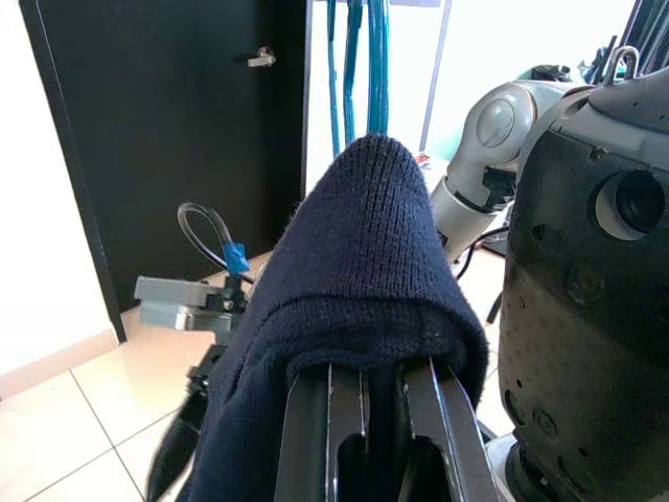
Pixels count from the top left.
Depth-wise, the surface at (244, 369) or the surface at (636, 169): which comes first?
Answer:
Closer: the surface at (244, 369)
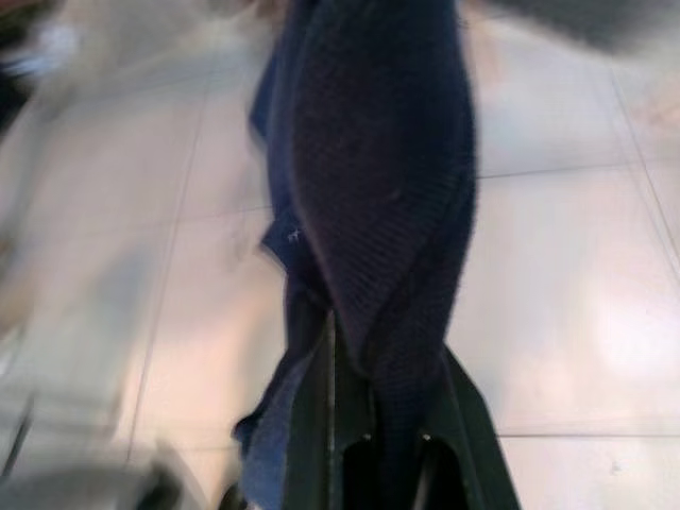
Depth-wise, the surface at (670, 301) or the surface at (477, 391): which comes first?
Answer:
Closer: the surface at (477, 391)
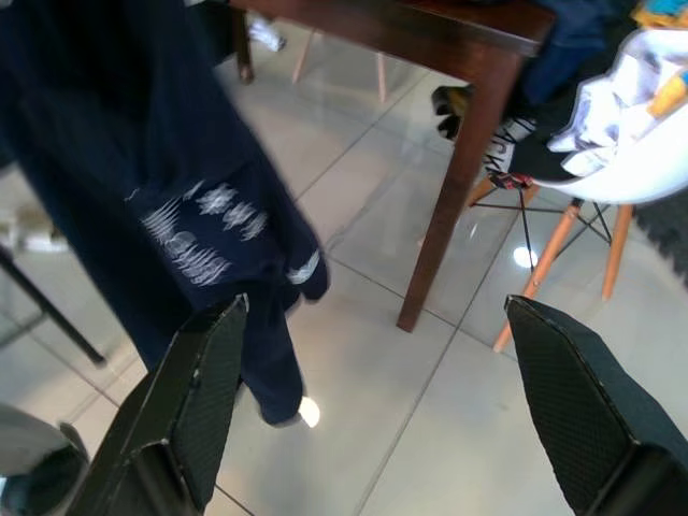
Depth-wise, the surface at (434, 24) or the surface at (598, 133): which comes first?
Answer:
Closer: the surface at (434, 24)
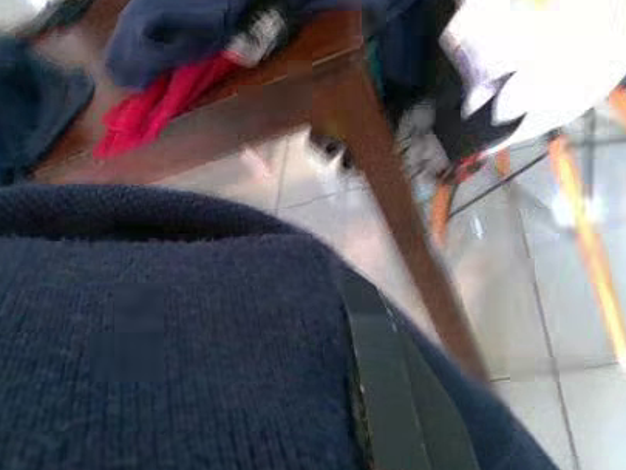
Depth-wise, the surface at (130, 68) or the surface at (149, 251): which comes first?
Answer:
Closer: the surface at (149, 251)
